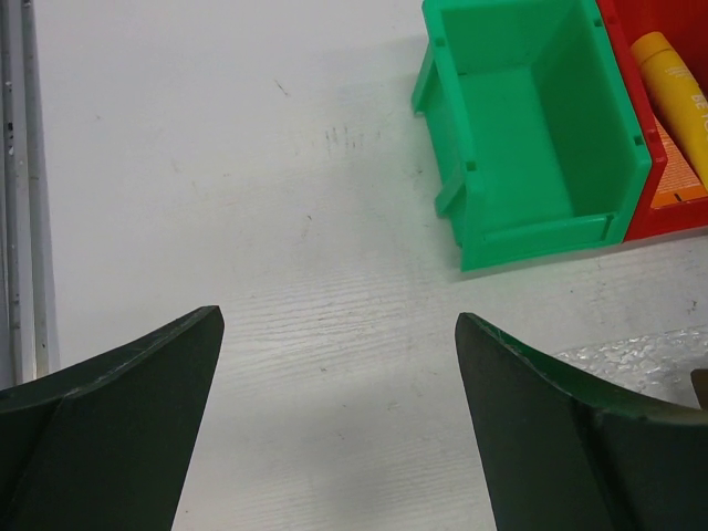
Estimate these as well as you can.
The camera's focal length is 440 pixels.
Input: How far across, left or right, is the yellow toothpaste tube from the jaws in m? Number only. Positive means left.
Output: -0.251
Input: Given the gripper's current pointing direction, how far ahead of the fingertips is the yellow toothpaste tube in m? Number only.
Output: 0.234
